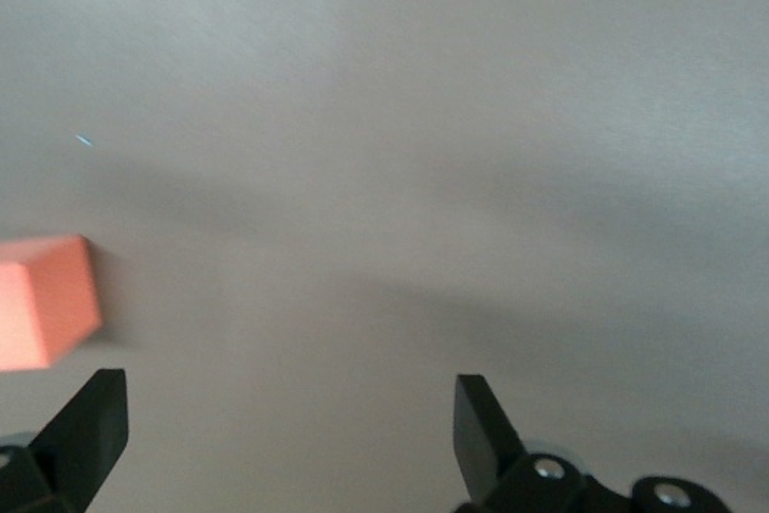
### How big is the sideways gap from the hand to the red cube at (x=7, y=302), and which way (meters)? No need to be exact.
0.15 left

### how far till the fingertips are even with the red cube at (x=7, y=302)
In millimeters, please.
108

